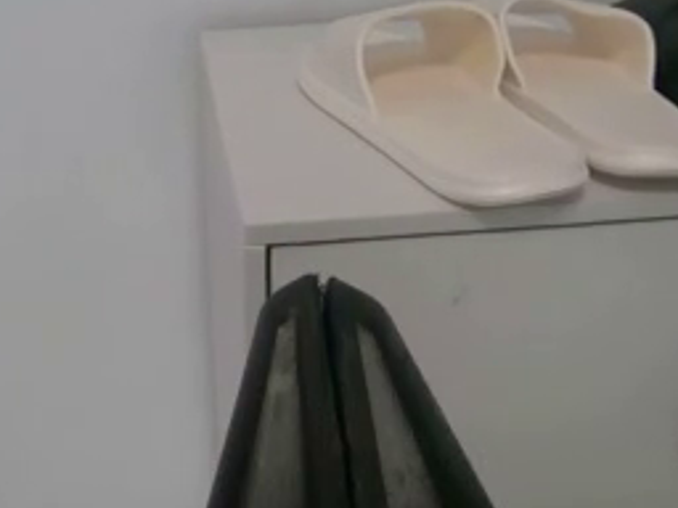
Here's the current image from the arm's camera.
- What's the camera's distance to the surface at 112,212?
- 60.0 cm
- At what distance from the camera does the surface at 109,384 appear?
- 66.3 cm
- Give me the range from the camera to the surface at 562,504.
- 44.9 cm
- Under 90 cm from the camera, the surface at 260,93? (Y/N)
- Y
